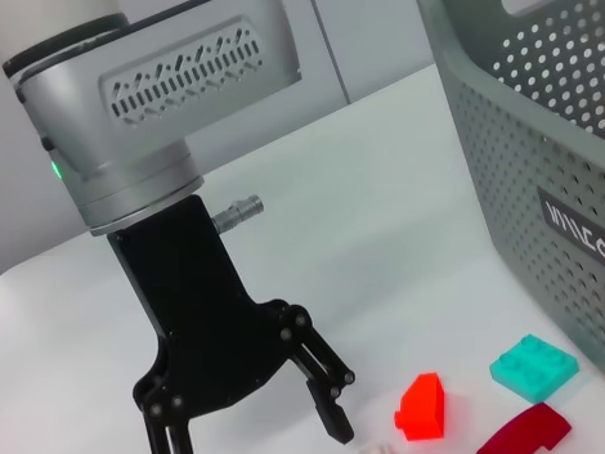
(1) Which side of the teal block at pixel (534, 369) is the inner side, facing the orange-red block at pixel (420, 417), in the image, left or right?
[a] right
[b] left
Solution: b
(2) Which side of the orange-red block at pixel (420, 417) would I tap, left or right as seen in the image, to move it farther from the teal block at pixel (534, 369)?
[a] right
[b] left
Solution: a
